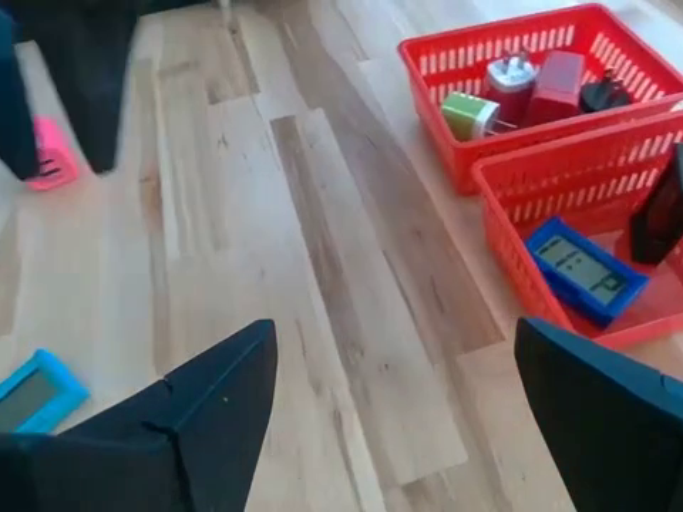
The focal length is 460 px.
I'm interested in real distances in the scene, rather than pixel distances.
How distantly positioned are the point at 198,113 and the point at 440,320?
0.266 m

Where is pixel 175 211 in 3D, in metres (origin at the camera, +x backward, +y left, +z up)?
(-0.324, 0.115, 0.031)

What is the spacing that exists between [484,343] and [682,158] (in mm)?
135

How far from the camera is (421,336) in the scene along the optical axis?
251 mm

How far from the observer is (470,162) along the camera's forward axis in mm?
266

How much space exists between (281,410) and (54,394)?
4.60 inches

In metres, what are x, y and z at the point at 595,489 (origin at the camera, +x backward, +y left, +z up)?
(-0.076, -0.043, -0.040)

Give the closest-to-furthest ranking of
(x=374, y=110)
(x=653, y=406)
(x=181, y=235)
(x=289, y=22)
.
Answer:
(x=653, y=406) < (x=181, y=235) < (x=374, y=110) < (x=289, y=22)

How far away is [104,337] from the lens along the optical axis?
0.272 m

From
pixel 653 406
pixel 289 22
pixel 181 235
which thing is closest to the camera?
pixel 653 406

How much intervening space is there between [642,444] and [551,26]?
13.35 inches

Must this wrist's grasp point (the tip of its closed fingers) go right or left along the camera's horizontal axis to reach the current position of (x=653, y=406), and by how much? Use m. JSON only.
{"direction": "right", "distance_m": 0.029}

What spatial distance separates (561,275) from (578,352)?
17.8 centimetres

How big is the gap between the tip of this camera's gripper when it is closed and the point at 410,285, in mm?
164

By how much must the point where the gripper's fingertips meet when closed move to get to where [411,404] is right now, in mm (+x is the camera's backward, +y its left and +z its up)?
(-122, -20, -57)

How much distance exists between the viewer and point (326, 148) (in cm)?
34.4

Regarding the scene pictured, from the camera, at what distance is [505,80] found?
0.311 m

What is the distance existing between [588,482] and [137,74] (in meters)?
0.465

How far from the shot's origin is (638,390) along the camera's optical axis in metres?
0.068

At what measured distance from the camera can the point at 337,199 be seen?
31.5 centimetres

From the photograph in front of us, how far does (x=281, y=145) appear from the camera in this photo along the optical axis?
352 mm

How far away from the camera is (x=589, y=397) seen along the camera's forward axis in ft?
0.252

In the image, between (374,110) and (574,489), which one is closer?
(574,489)

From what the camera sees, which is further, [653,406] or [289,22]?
[289,22]

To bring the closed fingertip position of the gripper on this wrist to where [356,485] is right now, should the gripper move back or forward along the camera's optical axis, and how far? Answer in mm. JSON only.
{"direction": "forward", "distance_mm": 103}

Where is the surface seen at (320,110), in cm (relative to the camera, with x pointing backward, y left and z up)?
(-37.1, 1.6, 11.8)
